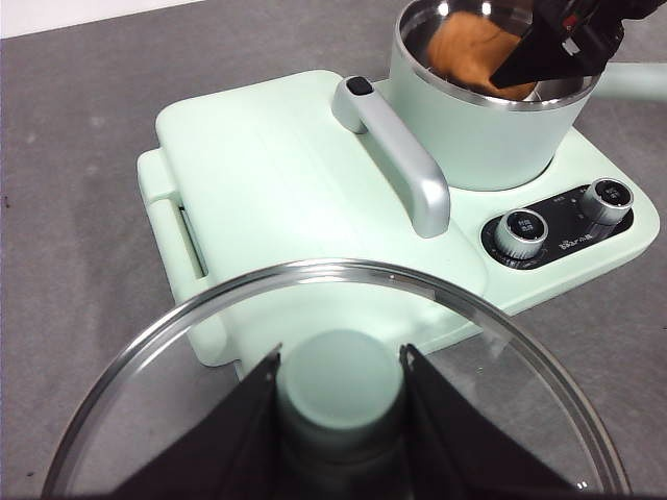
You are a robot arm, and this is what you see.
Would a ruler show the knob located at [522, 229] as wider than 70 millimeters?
No
